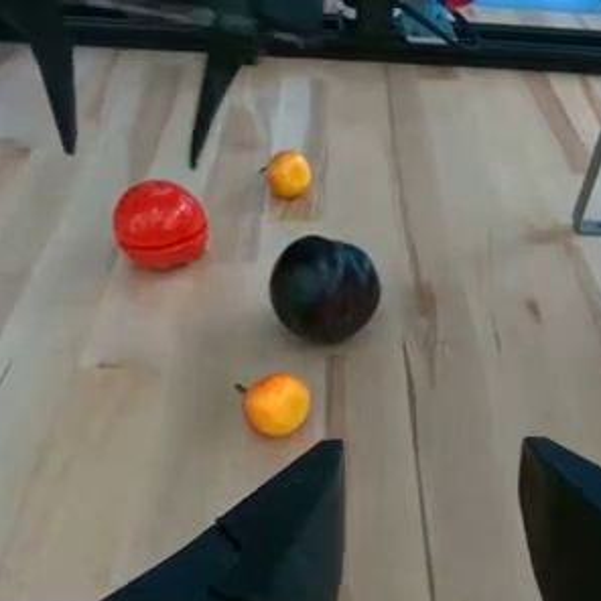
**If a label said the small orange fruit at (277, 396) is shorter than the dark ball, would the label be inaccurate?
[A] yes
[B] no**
[B]

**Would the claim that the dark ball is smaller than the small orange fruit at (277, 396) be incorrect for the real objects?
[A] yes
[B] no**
[A]

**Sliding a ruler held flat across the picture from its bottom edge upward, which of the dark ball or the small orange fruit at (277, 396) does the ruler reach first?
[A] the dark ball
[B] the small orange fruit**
[B]

